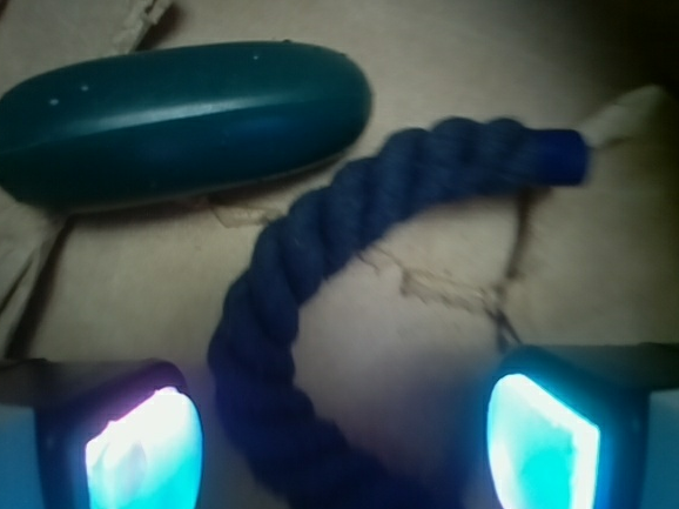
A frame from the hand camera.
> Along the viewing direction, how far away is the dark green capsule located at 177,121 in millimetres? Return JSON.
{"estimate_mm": 60}
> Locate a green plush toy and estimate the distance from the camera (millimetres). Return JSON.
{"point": null, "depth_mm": null}
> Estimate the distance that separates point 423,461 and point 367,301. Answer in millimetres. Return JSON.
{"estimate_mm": 39}
